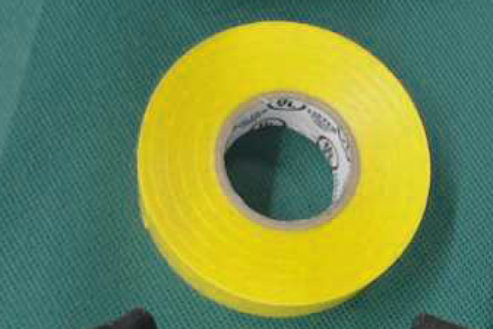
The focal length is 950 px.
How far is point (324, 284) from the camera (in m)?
0.23
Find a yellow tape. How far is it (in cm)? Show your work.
Position in the image: (265, 73)
Opposite edges: (283, 22), (283, 315)
Apparent size = 315 - 22 = 293 px
True size ≈ 7.4 cm
Distance = focal length × true size / apparent size = 950 × 7.4 / 293 = 24.0 cm
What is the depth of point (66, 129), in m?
0.25
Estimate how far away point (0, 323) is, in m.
0.23
